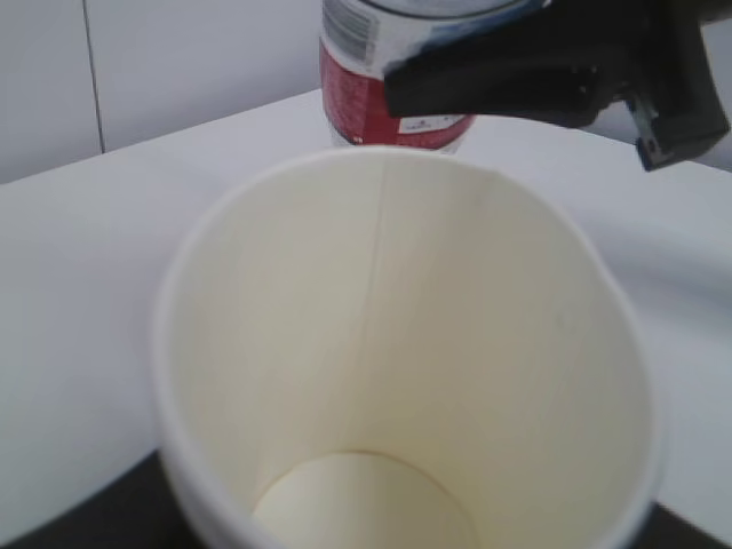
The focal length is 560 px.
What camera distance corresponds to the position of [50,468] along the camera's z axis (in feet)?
0.615

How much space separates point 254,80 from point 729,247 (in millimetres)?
417

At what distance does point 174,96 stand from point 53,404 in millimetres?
299

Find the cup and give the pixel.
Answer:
(400, 378)

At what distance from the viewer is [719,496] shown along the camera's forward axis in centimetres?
21.2

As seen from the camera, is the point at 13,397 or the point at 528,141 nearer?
the point at 13,397

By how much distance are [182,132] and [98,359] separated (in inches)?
10.55

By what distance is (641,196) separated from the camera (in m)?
0.463

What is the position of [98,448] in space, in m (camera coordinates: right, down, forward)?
(-0.092, 0.067, 0.196)

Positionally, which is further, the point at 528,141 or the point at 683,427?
the point at 528,141

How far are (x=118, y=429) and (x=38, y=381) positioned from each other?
0.138 feet

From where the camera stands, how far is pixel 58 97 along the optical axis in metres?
0.364

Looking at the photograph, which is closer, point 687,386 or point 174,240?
point 687,386

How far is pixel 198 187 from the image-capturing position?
37.4 centimetres

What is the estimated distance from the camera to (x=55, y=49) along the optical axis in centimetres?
35.0

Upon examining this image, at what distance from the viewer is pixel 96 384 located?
0.220 metres

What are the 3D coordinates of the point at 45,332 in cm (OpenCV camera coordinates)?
(-13.7, 3.3, 24.1)

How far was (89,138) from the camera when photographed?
39.3cm
